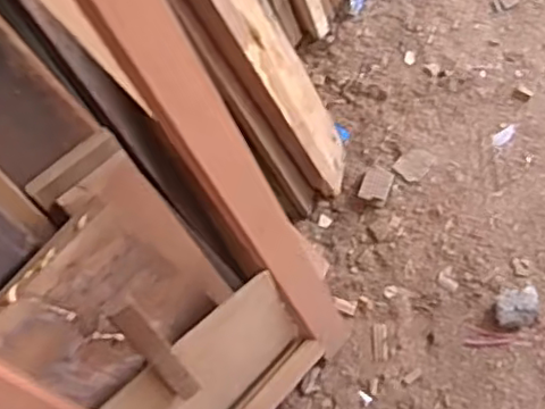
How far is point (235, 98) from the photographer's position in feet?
3.86

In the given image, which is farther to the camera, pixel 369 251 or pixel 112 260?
pixel 369 251

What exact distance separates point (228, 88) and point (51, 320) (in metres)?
0.46

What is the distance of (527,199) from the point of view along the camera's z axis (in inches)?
60.66

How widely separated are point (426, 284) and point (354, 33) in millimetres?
658

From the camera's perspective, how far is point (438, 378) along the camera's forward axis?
4.683ft

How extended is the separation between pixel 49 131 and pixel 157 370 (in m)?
0.40

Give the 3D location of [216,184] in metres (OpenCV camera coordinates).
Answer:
(-0.074, -0.026, 0.945)

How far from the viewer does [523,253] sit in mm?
1492

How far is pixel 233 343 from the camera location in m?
1.21

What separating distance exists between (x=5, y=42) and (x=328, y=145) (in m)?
0.83

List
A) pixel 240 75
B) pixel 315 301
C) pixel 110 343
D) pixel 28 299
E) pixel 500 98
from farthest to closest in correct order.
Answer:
pixel 500 98 → pixel 315 301 → pixel 240 75 → pixel 110 343 → pixel 28 299

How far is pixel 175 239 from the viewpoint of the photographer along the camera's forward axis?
3.500ft

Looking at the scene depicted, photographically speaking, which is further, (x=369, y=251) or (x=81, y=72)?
(x=369, y=251)

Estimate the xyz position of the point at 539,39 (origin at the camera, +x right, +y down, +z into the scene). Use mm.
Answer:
(649, -401, 1693)

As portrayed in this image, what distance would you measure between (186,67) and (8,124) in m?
0.24

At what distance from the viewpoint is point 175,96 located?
82.6 cm

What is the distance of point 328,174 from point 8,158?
2.470 ft

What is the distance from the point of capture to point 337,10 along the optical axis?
172.3 cm

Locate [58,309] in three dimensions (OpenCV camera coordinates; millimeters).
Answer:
(-274, 135, 922)

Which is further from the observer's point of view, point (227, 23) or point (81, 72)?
point (227, 23)

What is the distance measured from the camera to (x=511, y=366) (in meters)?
1.42

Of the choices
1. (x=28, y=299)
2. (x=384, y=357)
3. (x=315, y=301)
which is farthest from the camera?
(x=384, y=357)
